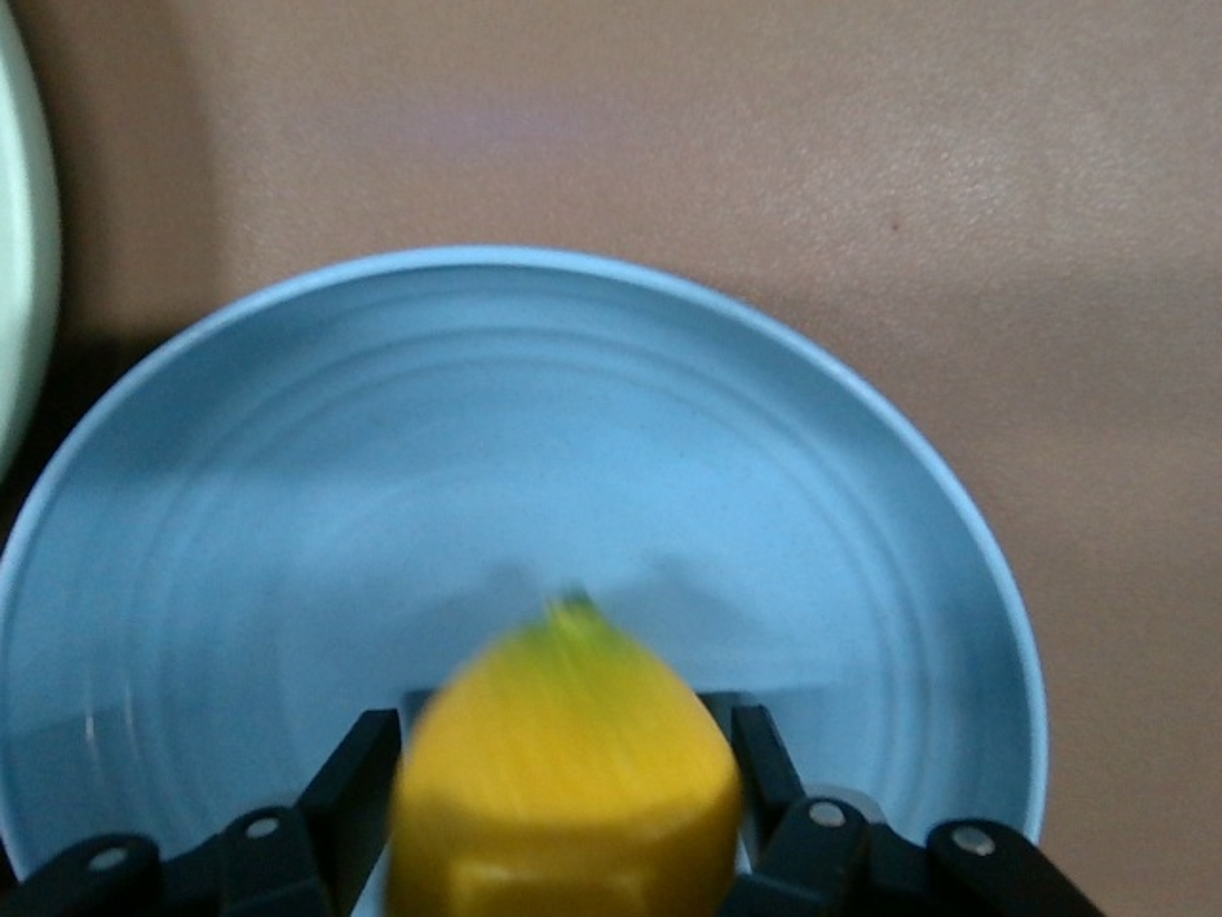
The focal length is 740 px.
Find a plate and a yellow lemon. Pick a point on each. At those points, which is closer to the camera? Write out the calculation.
Plate: at (354, 476), depth ~ 14.3 cm
Yellow lemon: at (566, 782), depth ~ 10.8 cm
Compare the depths: 10.8 < 14.3
Closer: yellow lemon
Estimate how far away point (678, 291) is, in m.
0.112
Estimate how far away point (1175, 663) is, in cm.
15.5
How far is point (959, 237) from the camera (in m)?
0.137
